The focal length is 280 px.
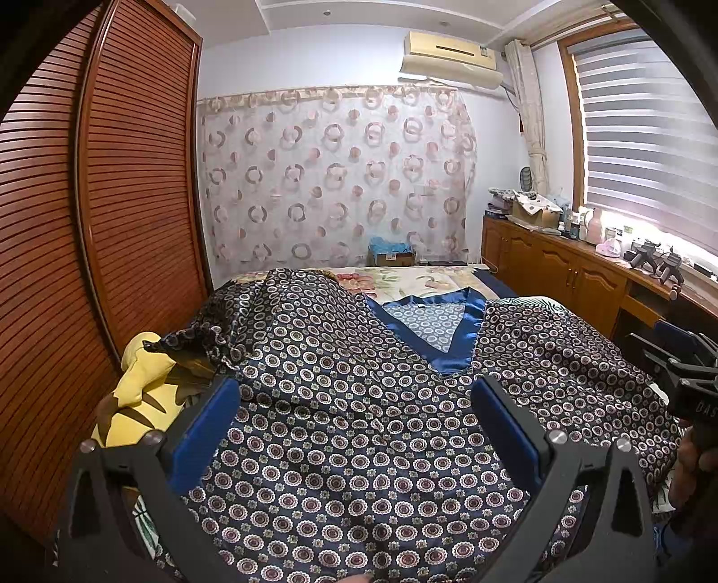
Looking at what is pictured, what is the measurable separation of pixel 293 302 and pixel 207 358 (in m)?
0.140

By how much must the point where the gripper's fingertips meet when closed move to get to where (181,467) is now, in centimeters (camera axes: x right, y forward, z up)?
(-5.0, -7.4, -1.4)

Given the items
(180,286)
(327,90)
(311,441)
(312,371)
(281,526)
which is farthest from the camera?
(327,90)

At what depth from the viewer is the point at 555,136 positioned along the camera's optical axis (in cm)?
146.9

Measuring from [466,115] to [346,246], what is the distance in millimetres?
1578

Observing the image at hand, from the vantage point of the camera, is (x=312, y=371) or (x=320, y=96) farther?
(x=320, y=96)

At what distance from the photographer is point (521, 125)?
183.1 cm

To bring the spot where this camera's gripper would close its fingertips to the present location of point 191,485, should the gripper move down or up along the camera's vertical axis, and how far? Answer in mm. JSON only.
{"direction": "down", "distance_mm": 23}

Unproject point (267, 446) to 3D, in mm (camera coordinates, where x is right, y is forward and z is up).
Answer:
(-82, 218, -138)

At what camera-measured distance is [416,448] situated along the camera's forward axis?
0.224m

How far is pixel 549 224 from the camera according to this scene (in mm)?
1527

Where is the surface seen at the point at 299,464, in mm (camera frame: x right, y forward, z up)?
(-49, 207, -147)

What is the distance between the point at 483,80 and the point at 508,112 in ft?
1.373

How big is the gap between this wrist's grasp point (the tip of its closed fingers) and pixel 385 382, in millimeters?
195

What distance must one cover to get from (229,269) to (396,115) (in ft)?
6.215

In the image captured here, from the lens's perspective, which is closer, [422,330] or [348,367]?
[348,367]

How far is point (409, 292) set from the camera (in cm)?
127.9

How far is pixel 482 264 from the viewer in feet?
7.545

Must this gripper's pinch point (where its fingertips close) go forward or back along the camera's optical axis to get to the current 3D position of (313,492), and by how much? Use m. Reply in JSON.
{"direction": "forward", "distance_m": 0.054}

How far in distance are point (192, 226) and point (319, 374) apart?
1193 millimetres

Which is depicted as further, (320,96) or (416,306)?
(320,96)

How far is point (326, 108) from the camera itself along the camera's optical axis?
5.814ft

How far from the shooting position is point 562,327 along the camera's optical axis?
0.391 metres

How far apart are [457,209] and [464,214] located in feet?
0.284

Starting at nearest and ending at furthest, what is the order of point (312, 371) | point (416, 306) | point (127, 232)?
point (312, 371) < point (416, 306) < point (127, 232)

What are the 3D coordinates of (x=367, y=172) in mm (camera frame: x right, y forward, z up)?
(87, 2015, 982)

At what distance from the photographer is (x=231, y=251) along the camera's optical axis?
2143 mm
